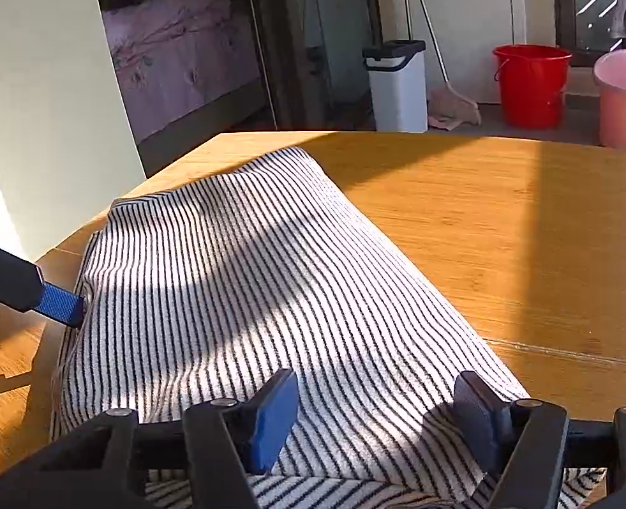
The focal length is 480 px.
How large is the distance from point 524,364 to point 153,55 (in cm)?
182.1

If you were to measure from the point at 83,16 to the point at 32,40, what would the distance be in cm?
11.4

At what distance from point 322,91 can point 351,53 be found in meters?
0.302

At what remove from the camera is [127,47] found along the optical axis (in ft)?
4.969

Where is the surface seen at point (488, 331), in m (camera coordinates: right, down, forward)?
(0.084, 0.037, 0.217)

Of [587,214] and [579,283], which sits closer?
[579,283]

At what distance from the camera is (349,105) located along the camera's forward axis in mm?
2136

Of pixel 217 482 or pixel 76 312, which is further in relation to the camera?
pixel 76 312

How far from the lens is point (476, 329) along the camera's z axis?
0.218 m

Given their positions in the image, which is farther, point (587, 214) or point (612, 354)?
point (587, 214)

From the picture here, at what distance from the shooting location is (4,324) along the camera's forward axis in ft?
1.006

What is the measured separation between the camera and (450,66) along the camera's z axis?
2.036 m

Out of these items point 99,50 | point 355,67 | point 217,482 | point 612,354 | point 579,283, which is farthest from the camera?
point 355,67

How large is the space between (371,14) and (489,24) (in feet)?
1.849

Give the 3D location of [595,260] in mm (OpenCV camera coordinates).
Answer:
(163, 3, 243)

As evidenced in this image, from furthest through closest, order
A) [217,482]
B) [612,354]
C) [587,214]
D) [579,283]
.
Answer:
1. [587,214]
2. [579,283]
3. [612,354]
4. [217,482]

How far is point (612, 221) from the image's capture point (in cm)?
27.2

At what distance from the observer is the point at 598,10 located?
165.7cm

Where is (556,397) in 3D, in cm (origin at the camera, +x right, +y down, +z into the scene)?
(10.0, 6.0, 17.4)

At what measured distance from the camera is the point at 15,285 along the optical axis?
0.242 m

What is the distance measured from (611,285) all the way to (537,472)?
0.204m

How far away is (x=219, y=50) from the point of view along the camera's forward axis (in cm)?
199.0

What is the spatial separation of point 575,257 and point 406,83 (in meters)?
1.654
